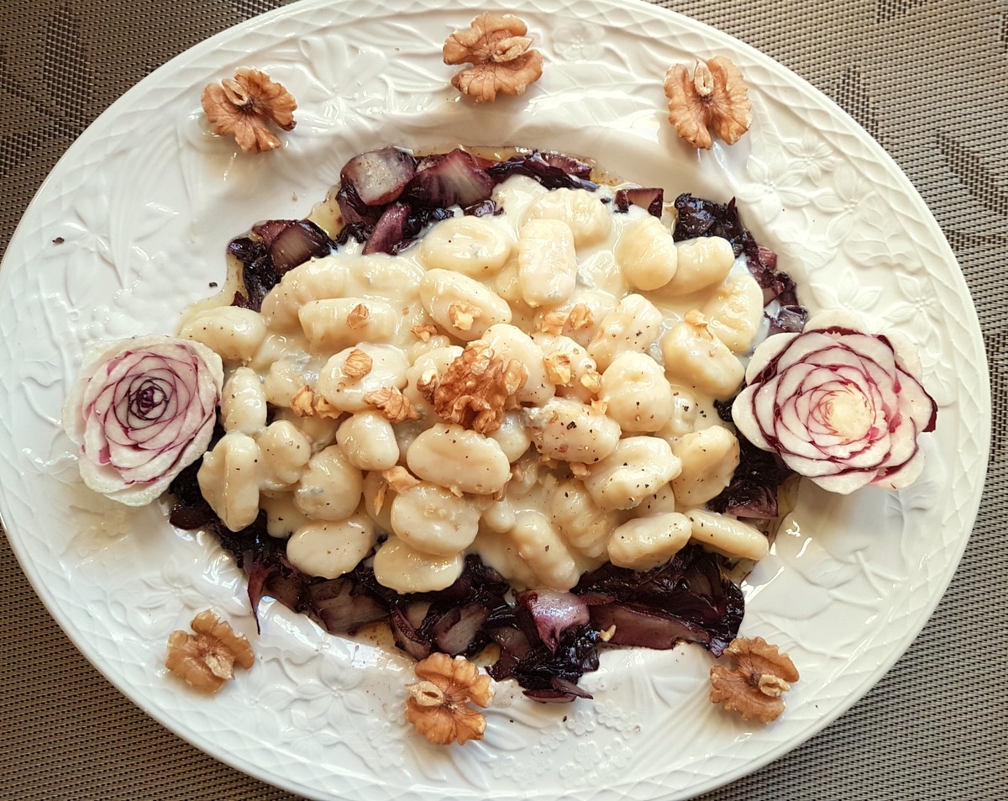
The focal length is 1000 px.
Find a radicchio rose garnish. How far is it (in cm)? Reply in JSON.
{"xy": [837, 404], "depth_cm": 32.0}
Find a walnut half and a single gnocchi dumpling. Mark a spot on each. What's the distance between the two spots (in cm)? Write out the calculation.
Walnut half: pixel (475, 387), depth ≈ 29.6 cm
Single gnocchi dumpling: pixel (459, 460), depth ≈ 29.9 cm
Difference in the image plane ≈ 2.2 cm
Depth difference = 29.9 − 29.6 = 0.3 cm
Total distance = √(difference in the image plane² + depth difference²) = √(2.2² + 0.3²) = 2.2 cm
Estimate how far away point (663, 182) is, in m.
0.364
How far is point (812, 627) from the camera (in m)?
0.339
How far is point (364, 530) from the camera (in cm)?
32.6
